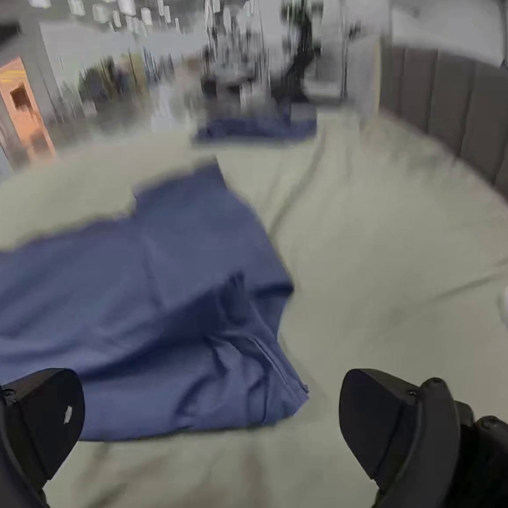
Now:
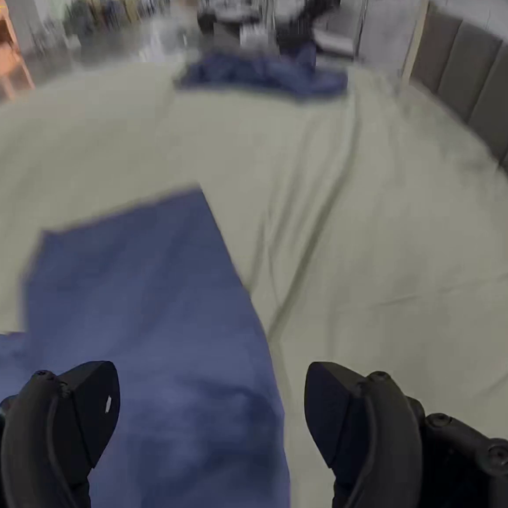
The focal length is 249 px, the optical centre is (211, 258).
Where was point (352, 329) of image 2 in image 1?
[307, 251]
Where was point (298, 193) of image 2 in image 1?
[272, 196]
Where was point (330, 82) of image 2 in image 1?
[302, 132]
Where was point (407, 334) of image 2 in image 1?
[348, 253]
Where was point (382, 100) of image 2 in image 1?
[344, 136]
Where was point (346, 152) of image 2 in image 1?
[307, 172]
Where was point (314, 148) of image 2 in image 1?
[285, 174]
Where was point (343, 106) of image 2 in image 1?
[310, 146]
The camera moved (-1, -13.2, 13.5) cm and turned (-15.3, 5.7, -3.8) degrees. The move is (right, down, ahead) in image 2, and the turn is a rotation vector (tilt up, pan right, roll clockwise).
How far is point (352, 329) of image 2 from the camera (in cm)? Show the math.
Same point in image 1: (307, 251)
Lens distortion: too large to triangulate
Depth by eye ≈ 15.7 cm
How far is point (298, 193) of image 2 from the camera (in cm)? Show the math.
Same point in image 1: (272, 196)
Lens distortion: too large to triangulate
Depth by eye ≈ 22.0 cm
